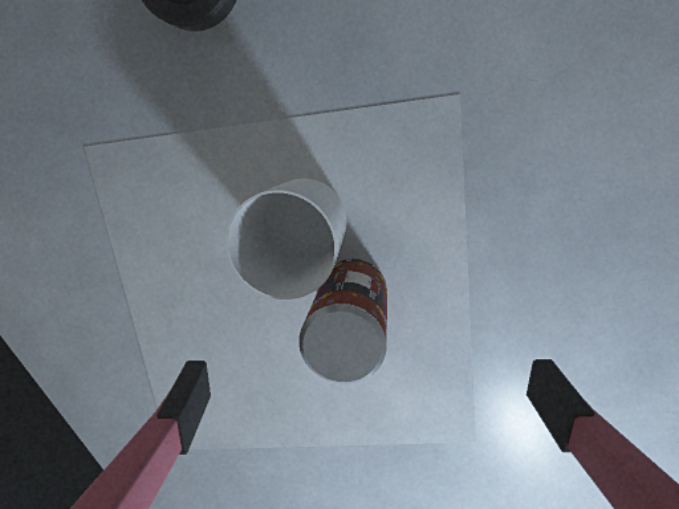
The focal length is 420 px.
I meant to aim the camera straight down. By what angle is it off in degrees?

18 degrees

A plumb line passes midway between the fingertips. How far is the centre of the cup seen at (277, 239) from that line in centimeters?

7.5 centimetres

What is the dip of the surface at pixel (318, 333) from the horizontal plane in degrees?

0 degrees

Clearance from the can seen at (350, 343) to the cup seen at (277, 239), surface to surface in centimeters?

0.9 centimetres

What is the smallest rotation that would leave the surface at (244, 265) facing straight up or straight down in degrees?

89 degrees

